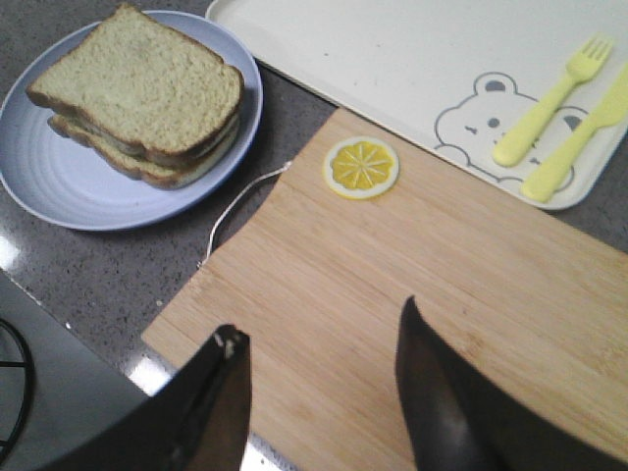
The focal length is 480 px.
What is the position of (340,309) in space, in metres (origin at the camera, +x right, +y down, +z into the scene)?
(0.021, 0.058, 0.330)

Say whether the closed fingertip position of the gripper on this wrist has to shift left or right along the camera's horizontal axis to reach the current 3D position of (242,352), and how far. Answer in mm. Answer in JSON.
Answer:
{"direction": "left", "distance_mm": 18}

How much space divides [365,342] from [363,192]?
111mm

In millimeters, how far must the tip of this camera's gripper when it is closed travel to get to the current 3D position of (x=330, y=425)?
206

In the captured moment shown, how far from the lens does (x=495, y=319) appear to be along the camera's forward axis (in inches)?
12.57

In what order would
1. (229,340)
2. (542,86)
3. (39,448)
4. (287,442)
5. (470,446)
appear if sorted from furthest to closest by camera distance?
(39,448) → (542,86) → (287,442) → (229,340) → (470,446)

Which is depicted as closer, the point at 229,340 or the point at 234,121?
the point at 229,340

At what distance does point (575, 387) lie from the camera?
0.977 feet

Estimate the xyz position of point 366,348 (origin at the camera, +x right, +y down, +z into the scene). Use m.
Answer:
(0.036, 0.082, 0.318)

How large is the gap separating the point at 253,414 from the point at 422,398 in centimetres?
23.8

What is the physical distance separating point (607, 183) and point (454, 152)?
0.115 metres

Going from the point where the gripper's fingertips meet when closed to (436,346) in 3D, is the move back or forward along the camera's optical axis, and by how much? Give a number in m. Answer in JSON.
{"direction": "back", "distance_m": 0.021}

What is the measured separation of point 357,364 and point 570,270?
0.157 meters

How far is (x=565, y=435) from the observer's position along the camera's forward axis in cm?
6.8

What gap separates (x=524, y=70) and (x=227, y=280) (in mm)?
309

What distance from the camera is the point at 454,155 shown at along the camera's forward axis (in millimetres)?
389

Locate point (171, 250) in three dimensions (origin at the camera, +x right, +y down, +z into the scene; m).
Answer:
(-0.109, 0.021, 0.379)

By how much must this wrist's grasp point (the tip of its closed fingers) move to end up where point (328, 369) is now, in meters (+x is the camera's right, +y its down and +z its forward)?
(0.008, 0.062, 0.198)

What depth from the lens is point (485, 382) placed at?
8.4cm

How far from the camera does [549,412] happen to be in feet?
0.962

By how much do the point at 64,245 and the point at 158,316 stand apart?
0.377ft

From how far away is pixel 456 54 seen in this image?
434 millimetres

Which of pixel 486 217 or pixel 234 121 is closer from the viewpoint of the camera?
pixel 486 217

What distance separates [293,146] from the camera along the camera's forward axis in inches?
16.13

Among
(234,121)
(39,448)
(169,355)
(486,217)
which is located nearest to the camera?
(169,355)

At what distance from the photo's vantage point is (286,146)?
1.347ft

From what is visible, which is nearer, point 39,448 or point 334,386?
point 334,386
